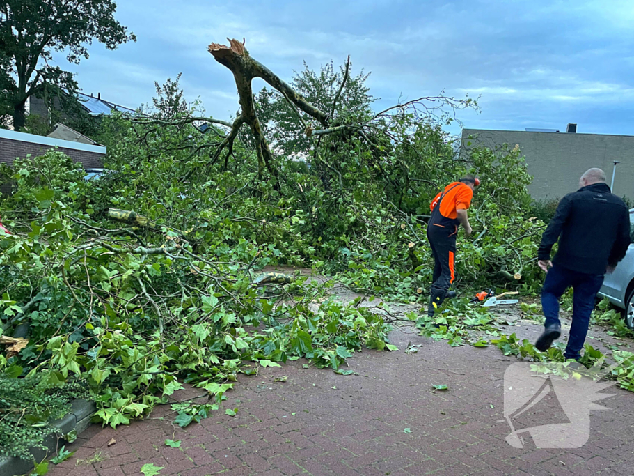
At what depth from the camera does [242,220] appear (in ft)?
24.8

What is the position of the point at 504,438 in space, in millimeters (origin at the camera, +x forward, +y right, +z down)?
(3226, 1233, 1317)

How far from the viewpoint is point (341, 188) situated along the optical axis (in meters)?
9.18

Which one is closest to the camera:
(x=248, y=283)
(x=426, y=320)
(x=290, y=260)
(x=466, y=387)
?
(x=466, y=387)

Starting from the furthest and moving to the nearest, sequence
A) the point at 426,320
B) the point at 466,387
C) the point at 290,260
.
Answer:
the point at 290,260, the point at 426,320, the point at 466,387

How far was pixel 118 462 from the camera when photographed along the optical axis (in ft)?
9.07

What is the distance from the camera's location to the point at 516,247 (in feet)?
26.5

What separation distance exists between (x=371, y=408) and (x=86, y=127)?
121ft

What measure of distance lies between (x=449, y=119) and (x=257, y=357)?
7205mm

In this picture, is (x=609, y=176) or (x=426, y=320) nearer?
(x=426, y=320)

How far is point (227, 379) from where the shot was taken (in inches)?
157

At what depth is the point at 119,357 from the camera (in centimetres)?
370

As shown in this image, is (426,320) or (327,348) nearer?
(327,348)

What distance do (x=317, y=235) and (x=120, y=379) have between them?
6.14 m

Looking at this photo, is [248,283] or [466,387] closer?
[466,387]

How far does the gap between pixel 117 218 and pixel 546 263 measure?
454 cm

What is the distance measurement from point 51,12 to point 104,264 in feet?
119

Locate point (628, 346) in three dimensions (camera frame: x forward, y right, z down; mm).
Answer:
(5512, 3491, 1216)

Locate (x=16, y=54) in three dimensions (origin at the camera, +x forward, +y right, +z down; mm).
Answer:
(32361, -20311, -12412)

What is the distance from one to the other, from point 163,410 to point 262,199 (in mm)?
6066

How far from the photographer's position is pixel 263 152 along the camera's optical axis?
9909 millimetres

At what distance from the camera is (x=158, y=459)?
2815 millimetres

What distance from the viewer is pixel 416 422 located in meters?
3.43
